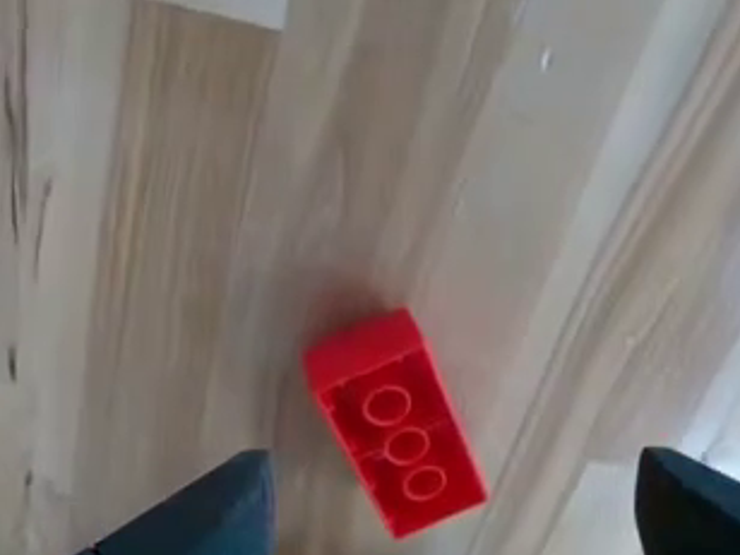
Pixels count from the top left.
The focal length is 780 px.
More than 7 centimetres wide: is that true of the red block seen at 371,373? no
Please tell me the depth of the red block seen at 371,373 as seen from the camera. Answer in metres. 0.21
